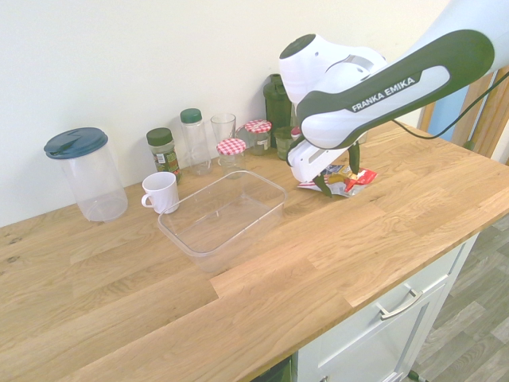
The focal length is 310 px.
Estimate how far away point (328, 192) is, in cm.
70.6
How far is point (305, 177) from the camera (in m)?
0.638
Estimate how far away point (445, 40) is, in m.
0.306
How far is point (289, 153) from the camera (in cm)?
61.0
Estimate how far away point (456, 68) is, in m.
0.313
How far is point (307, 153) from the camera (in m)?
0.611
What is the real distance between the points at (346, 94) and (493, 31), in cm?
15.3
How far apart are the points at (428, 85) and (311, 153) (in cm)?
29.1
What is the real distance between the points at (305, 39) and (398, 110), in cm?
21.4
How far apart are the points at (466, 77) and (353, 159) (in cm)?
39.6
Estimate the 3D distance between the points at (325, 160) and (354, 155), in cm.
9.3
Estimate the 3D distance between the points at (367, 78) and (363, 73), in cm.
7.9
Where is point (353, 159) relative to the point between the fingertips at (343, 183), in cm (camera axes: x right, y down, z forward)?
1.3, -5.3, -3.0
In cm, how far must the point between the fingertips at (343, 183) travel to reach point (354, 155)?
7.5
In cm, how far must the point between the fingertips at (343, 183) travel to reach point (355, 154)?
7.6
